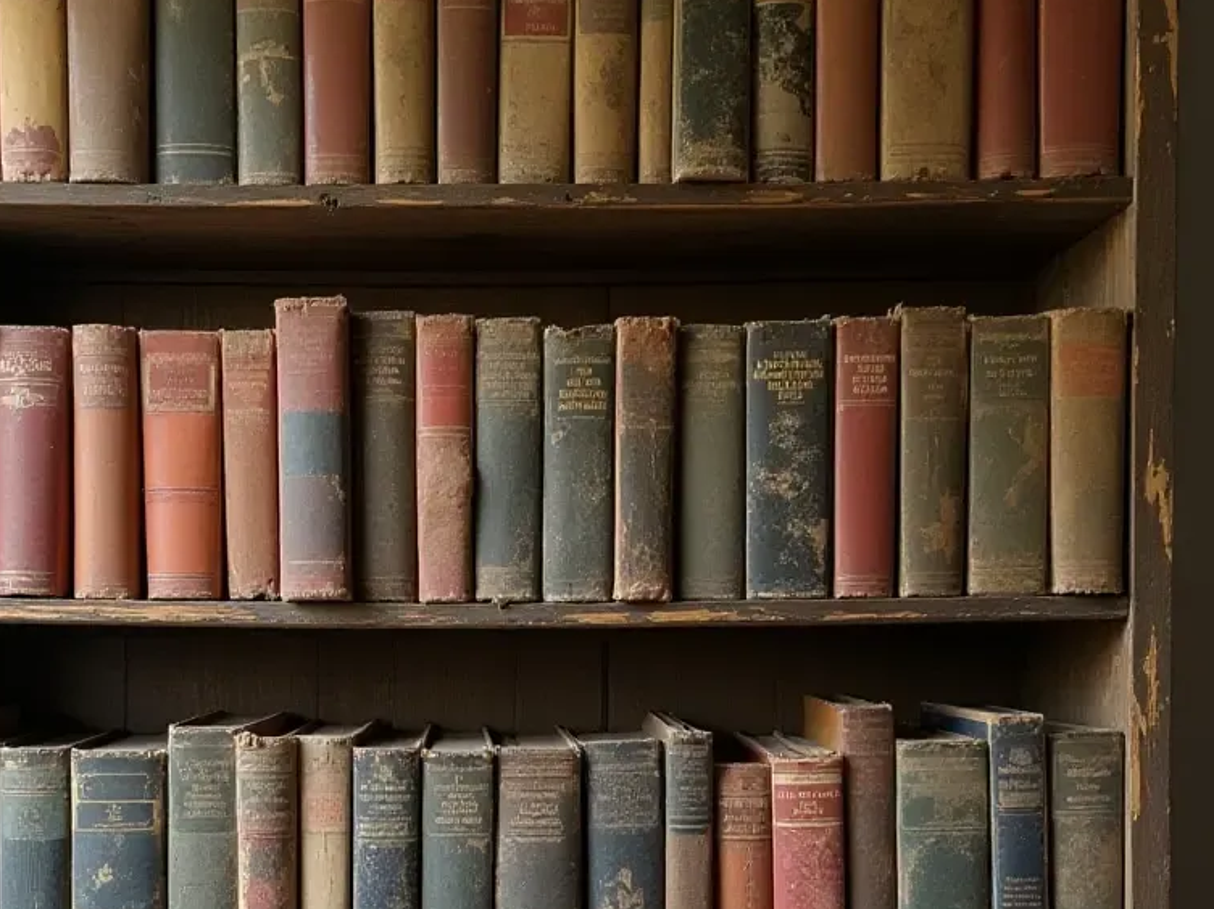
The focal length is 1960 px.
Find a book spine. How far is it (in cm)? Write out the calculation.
Location: (313, 447)
Endpoints: (310, 302), (316, 598)
Apparent size = sqrt((316 - 310)^2 + (598 - 302)^2) = 296 px
Physical size: about 20.5 cm
Depth = focal length * physical size / apparent size = 1960 * 20.5 / 296 = 135.7 cm
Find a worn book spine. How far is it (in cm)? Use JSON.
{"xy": [926, 16], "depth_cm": 134.9}
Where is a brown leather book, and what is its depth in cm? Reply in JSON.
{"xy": [468, 44], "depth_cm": 136.1}
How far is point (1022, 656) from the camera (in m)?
1.578
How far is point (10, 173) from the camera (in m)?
1.359
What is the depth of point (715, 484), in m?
1.372
